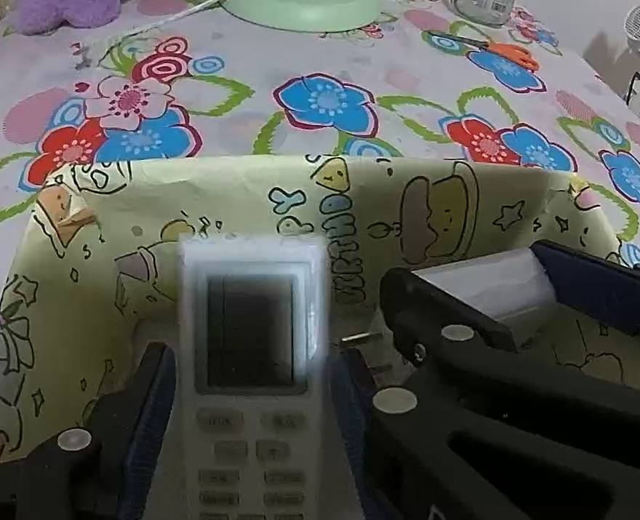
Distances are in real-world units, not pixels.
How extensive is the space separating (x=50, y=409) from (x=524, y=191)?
0.554 ft

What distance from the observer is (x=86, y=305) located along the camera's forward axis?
132 millimetres

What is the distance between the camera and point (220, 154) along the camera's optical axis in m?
0.269

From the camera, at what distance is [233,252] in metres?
0.124

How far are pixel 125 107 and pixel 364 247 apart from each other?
0.743 feet

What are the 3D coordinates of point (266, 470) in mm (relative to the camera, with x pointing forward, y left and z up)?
(101, 12, -52)

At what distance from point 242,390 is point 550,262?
4.31 inches

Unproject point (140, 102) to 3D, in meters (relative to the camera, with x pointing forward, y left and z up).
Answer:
(0.293, 0.129, 0.116)

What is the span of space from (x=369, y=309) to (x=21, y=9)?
437 mm

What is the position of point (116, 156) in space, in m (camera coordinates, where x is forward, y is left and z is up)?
(0.256, 0.127, 0.065)

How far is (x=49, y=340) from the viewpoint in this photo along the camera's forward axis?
105mm

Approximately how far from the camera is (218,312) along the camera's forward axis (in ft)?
0.374

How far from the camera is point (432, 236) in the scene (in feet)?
0.530

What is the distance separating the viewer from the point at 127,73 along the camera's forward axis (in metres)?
0.315

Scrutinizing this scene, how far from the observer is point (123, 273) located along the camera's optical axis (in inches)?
6.18

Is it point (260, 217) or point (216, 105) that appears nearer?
point (260, 217)

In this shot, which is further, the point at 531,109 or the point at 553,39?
the point at 553,39

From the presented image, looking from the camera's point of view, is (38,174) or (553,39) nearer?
(38,174)

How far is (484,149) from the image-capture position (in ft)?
1.016

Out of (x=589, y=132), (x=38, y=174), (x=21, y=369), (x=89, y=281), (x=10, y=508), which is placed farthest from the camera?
(x=589, y=132)

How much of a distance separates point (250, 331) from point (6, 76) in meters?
0.368

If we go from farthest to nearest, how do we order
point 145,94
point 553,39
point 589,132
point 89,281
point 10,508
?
point 553,39, point 589,132, point 145,94, point 89,281, point 10,508

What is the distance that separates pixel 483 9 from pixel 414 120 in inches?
10.30
